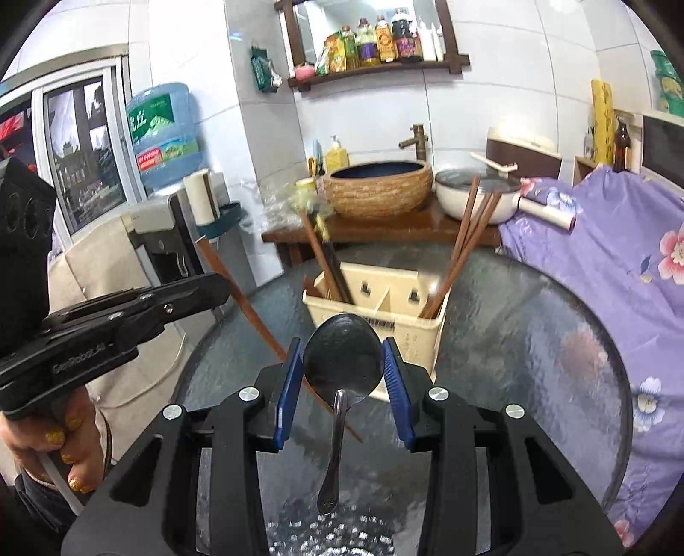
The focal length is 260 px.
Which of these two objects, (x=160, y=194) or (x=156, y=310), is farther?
(x=160, y=194)

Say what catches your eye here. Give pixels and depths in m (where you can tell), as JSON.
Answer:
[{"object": "steel spoon", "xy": [342, 355], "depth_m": 0.113}, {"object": "holder", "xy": [376, 308]}]

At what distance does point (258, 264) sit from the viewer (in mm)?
1100

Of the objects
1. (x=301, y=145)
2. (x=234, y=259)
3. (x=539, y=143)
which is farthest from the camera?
(x=301, y=145)

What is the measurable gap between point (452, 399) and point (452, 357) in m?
0.316

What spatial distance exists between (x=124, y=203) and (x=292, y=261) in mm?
792

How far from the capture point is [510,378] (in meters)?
0.292

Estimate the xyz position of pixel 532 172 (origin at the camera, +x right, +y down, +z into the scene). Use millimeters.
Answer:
(653, -355, 676)

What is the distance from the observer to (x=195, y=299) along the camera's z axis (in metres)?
0.119

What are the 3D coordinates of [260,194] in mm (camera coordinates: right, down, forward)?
(-296, -297, 901)

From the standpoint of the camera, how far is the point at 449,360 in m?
0.348

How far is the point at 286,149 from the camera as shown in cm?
102.3

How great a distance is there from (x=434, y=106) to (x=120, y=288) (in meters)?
1.484

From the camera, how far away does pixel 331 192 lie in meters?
0.827

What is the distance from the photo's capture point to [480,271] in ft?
1.703

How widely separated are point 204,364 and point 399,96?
1142mm

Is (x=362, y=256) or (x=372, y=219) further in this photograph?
(x=372, y=219)

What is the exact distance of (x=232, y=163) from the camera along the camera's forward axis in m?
0.861
